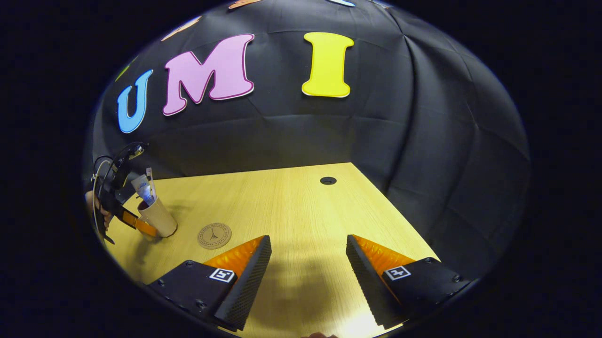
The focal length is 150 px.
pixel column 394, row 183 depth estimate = 56.4cm
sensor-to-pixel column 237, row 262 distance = 8.9cm
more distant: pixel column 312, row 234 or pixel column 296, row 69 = pixel column 296, row 69
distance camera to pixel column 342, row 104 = 45.0cm
